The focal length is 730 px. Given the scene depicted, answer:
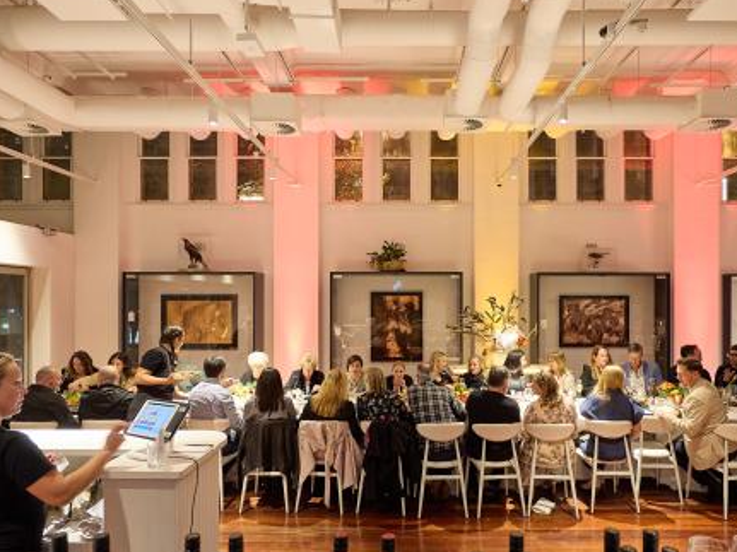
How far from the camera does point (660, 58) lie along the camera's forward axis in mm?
8786

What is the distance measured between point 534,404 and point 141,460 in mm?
3708

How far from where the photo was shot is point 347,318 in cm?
1062

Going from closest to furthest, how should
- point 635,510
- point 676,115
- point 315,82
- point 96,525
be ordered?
1. point 96,525
2. point 635,510
3. point 676,115
4. point 315,82

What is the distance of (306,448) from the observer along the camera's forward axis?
19.8 ft

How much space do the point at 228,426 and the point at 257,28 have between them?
3.34 m

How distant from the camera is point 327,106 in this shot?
8037 millimetres

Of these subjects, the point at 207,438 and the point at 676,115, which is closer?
the point at 207,438

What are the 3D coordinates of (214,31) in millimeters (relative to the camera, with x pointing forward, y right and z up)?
(6295, -1300, 2079)

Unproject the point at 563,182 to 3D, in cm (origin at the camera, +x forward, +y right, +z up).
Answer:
(1061, 286, 138)

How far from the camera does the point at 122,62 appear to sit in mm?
9296

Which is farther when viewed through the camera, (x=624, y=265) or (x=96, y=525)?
(x=624, y=265)

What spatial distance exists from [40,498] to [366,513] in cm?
399

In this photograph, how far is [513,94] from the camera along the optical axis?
23.4ft

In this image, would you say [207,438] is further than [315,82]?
No

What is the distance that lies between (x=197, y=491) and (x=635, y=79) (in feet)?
27.8

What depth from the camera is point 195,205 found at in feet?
35.6

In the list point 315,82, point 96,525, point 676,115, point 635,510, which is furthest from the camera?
point 315,82

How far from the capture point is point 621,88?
9948mm

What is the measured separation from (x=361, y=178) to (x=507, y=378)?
5295 mm

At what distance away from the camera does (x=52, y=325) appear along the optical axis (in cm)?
1019

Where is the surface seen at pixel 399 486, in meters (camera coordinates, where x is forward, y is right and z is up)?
(6.07, 0.26, -1.73)

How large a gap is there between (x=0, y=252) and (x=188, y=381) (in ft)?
9.05
